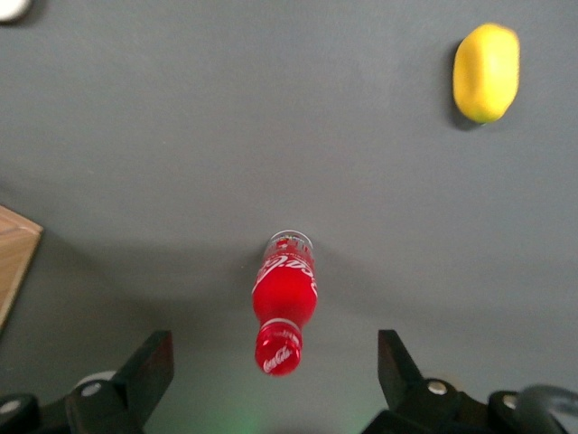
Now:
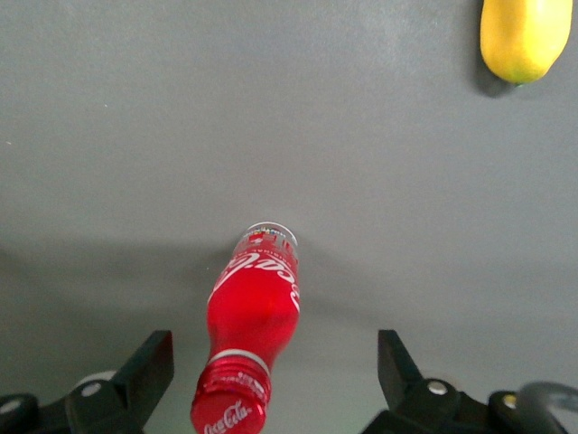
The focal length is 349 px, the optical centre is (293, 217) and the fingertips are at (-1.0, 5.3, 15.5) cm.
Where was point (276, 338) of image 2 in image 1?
[305, 312]
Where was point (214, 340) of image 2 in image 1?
[262, 314]
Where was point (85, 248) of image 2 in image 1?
[147, 251]
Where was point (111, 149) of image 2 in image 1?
[167, 174]
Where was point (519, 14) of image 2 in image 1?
[480, 74]
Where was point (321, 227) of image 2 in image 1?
[332, 233]
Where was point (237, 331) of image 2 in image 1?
[277, 308]
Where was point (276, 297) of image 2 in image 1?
[301, 287]
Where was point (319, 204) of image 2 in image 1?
[329, 216]
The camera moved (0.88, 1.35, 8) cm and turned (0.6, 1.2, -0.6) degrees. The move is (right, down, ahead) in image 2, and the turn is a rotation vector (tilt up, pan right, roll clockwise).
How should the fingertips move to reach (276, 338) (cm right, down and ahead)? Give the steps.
Match in image 1: (305, 312)
Lens distortion: small
Corrected for the turn = (305, 312) rotated by (-0.6, -1.2, 0.6) degrees = (297, 316)
Shift in y = 316 - 338 = -22 px
Pixels from centre = 316 - 217 = 99 px
Depth = (focal length * move down - pixels from centre * move ahead) / shift = (349 * 1.35 - 99 * 8) / (-22) = (471.15 - 792) / (-22) = -320.85 / (-22) = 14.6 cm
Right of the camera = (x - centre x) * depth / focal length = (276 - 293) * 14.6 / 349 = -0.7 cm
Down from the camera = (y - centre y) * depth / focal length = (338 - 217) * 14.6 / 349 = 5.1 cm
From the fingertips = (right, down, depth) - fingertips = (-0.7, 5.1, 14.6) - (-1.0, 5.3, 15.5) = (0.3, -0.2, -0.9) cm
If I closed now, would that point be between the fingertips? yes
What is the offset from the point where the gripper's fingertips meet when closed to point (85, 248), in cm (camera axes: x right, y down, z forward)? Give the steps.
Match in image 1: (147, 251)
Lens distortion: small
Corrected for the turn = (147, 251) rotated by (-0.6, -1.2, 0.6) degrees = (138, 253)
Shift in x = 138 - 85 = 53 px
Pixels from centre = 138 - 293 = -155 px
Depth = (focal length * move right - pixels from centre * move ahead) / shift = (349 * 0.88 - (-155) * 8) / 53 = (307.12 - (-1240)) / 53 = 1547.12 / 53 = 29.2 cm
Right of the camera: about -17.6 cm
Down from the camera: about 2.6 cm
From the fingertips = (right, down, depth) - fingertips = (-17.6, 2.6, 29.2) - (-1.0, 5.3, 15.5) = (-16.6, -2.7, 13.7) cm
If I closed now, would that point be between the fingertips? no
